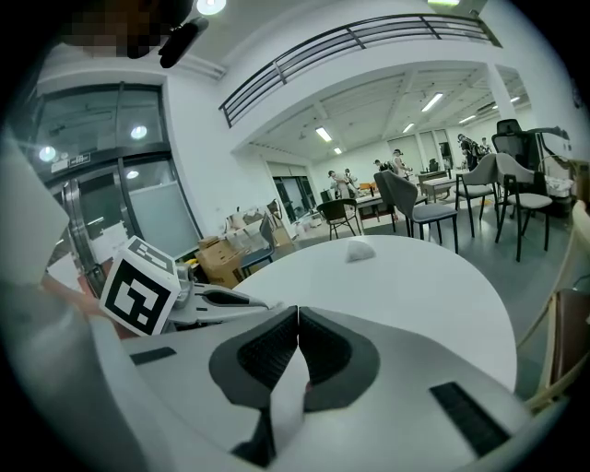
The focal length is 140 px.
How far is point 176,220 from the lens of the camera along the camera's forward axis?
192.0 centimetres

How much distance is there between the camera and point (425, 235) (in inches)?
53.19

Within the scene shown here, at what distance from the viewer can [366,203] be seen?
2125 millimetres

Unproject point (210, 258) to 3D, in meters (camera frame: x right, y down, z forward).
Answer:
(-1.227, 0.318, 1.745)

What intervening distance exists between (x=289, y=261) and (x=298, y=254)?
3.8cm

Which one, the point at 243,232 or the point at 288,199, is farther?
the point at 288,199

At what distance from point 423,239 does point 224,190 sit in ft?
10.165

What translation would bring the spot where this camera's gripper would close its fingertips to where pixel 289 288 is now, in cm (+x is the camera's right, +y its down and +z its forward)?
(-1.2, 6.5, 19.5)

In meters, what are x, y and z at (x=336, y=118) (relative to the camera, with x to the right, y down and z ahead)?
(1.035, -3.233, 3.079)

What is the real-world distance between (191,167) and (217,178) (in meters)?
0.538

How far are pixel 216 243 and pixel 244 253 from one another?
0.548 m

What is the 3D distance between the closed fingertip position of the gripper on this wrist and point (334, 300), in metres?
0.150

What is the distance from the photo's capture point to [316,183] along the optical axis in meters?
5.874

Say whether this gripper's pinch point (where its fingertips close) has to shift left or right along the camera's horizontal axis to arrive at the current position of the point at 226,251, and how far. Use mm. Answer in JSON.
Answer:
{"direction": "left", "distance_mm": 1088}

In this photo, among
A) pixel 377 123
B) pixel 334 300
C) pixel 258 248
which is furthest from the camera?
pixel 377 123

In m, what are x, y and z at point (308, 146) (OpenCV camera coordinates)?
(0.377, -3.389, 4.701)

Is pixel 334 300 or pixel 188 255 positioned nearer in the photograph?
pixel 334 300

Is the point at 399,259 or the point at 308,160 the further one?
the point at 308,160

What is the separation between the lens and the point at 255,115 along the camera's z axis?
216.1 cm

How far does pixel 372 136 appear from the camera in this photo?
4308 mm

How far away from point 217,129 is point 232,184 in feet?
4.585

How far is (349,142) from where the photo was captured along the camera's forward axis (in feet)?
15.356

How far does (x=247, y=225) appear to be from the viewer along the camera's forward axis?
2.146 metres

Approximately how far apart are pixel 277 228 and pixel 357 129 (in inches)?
187.16

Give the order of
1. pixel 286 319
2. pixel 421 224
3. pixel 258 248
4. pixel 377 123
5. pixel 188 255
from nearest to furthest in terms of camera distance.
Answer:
pixel 286 319, pixel 421 224, pixel 188 255, pixel 258 248, pixel 377 123

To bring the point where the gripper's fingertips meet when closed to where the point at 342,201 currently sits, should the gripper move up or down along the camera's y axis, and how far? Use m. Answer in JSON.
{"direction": "up", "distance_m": 0.469}

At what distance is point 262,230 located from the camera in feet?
4.453
